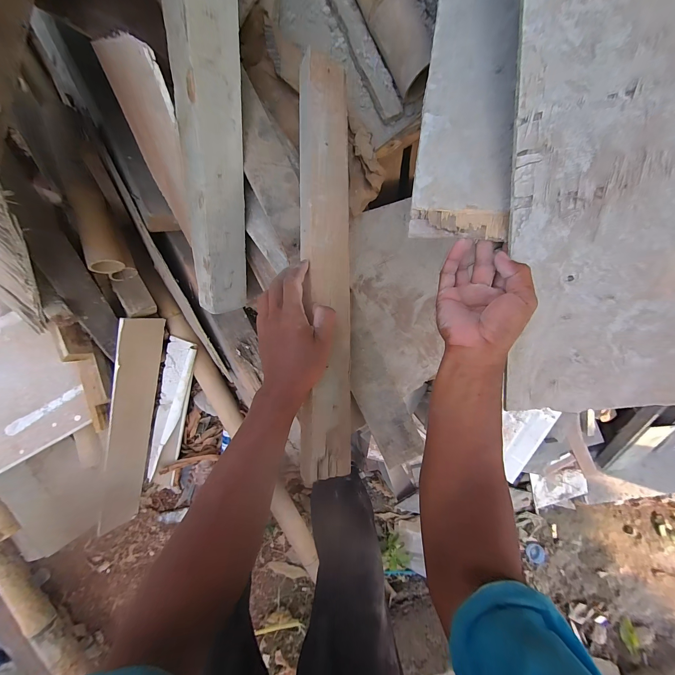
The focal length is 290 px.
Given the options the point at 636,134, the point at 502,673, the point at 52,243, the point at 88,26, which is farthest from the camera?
the point at 52,243

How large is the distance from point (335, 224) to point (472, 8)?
255 mm

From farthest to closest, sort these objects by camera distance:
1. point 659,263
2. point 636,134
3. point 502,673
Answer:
1. point 659,263
2. point 636,134
3. point 502,673

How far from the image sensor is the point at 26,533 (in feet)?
2.818

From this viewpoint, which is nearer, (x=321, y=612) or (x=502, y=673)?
(x=502, y=673)

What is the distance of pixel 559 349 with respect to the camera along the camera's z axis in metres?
0.311

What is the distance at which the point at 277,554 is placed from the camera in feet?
3.339

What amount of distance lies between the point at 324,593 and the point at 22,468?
937 millimetres

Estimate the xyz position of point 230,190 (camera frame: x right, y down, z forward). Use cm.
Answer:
(-14.1, -19.4, 37.5)

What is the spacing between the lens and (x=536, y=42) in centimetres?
23.9

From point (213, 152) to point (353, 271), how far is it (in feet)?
0.846

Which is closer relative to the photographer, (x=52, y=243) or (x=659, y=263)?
(x=659, y=263)

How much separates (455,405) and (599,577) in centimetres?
133.0

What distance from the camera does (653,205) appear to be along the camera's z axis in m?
0.264

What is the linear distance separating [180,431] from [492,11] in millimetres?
1079

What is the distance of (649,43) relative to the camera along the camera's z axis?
0.233 metres

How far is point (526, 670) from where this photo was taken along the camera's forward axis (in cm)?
19.0

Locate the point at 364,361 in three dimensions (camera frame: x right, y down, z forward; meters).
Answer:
(0.037, 0.033, 0.392)

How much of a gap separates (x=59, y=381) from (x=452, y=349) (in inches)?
41.51

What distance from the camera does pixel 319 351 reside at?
0.295 metres

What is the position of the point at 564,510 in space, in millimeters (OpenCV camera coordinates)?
(803, 614, 1012)

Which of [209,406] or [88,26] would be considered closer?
[88,26]

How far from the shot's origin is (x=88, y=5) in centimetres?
38.0
